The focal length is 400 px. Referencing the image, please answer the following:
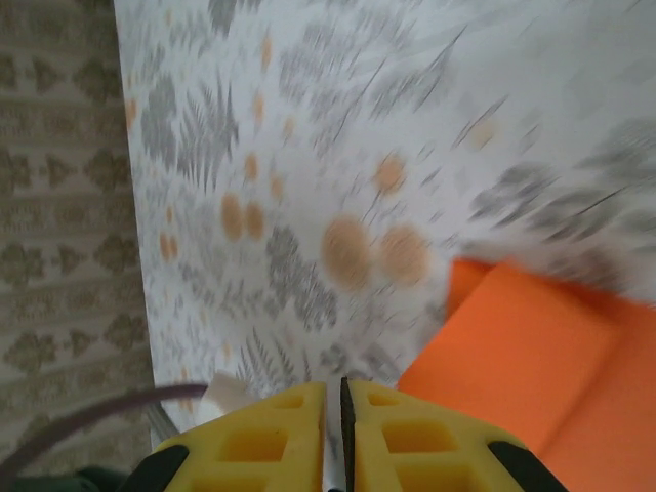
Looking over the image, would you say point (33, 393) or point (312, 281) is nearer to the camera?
point (312, 281)

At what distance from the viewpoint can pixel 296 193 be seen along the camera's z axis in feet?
0.820

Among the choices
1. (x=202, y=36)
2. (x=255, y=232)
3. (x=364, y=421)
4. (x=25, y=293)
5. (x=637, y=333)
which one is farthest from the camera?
(x=25, y=293)

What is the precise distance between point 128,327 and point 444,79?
71.5cm

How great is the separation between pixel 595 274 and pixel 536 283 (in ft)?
0.055

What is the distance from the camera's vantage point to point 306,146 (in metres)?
0.235

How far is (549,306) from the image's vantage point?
0.389 ft

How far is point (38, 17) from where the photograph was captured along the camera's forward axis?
23.15 inches

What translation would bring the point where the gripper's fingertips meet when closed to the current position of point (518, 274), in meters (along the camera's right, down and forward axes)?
(0.063, -0.026, 0.044)

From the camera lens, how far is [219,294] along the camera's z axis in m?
0.376

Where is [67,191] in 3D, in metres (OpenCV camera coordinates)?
(-0.421, -0.087, 0.631)

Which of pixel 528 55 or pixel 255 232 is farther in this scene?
pixel 255 232

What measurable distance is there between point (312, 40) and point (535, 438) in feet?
0.688

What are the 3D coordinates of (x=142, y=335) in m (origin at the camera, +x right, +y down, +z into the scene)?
(-0.342, 0.163, 0.723)

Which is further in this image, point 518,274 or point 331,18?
point 331,18

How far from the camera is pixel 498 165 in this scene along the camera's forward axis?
14.4cm

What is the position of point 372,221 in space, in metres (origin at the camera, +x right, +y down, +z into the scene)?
(0.021, -0.012, 0.199)

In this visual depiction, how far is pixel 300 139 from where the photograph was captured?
0.239 m

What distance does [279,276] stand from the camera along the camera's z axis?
0.922 feet

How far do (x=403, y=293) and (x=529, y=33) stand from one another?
0.373ft

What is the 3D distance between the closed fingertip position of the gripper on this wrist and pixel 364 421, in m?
0.025

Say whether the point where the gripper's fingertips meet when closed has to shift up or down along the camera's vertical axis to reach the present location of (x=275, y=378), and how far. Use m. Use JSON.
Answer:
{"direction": "down", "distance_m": 0.066}

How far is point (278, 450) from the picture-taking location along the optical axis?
6.9cm

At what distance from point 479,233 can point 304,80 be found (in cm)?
13.7

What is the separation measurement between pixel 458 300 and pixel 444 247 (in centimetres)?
2.3

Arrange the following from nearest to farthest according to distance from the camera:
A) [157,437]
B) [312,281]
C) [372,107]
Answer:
1. [372,107]
2. [312,281]
3. [157,437]

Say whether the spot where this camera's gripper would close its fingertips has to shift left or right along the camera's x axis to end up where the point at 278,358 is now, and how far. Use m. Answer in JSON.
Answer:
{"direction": "left", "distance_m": 0.040}
